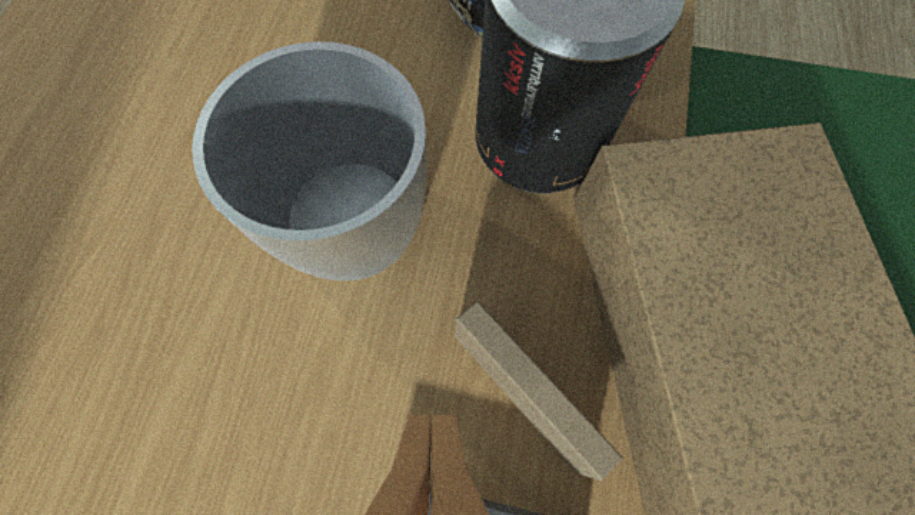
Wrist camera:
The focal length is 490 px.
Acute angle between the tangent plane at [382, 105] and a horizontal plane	87°
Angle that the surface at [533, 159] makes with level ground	90°
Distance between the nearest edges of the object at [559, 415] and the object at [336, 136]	42 mm
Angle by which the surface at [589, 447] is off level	0°
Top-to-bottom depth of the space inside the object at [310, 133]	78 mm
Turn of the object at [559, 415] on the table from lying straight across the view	48°
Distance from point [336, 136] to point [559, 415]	175 mm
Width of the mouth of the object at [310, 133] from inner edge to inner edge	81 mm
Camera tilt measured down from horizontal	70°
